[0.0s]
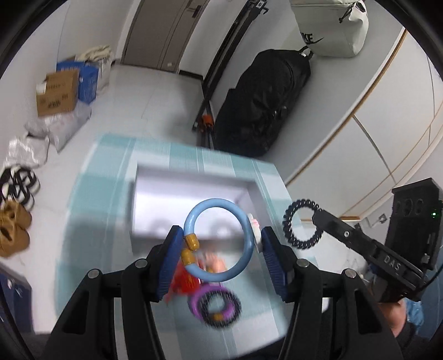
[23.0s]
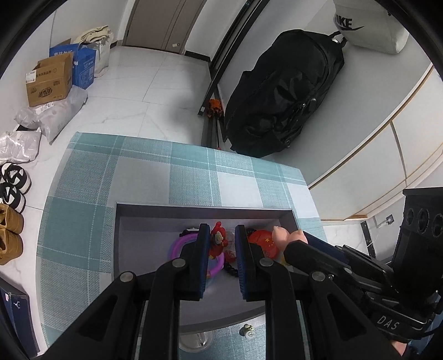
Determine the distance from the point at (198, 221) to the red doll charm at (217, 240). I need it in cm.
Approx. 4.8 cm
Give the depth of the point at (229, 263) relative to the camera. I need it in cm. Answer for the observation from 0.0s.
Approx. 23.4 cm
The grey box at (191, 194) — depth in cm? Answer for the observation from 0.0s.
Approx. 26.3 cm
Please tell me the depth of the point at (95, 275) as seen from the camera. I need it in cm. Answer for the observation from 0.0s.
Approx. 5.9 cm
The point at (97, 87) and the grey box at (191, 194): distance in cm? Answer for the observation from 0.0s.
Approx. 142.7 cm
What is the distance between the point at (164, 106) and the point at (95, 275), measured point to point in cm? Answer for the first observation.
Approx. 145.7 cm
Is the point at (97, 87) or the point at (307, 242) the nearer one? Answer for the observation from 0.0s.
The point at (307, 242)
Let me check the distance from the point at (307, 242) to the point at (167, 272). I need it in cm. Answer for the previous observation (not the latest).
Approx. 13.2 cm
